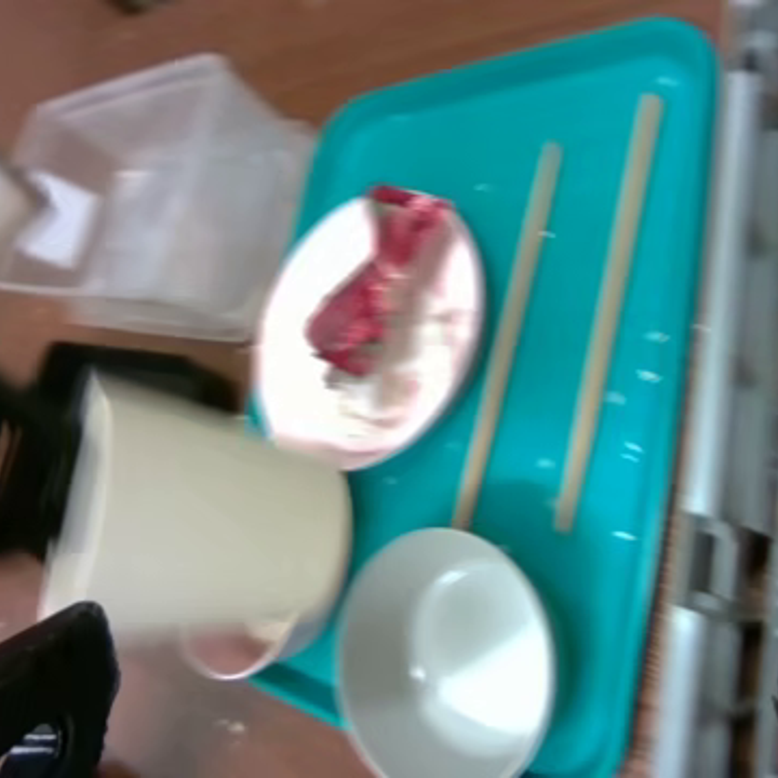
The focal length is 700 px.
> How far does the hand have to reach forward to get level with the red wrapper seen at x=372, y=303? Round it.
Around 30 cm.
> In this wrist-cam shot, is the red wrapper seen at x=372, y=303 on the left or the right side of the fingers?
Left.
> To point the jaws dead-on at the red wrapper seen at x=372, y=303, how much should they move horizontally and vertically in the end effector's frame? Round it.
4 cm left / 5 cm down.
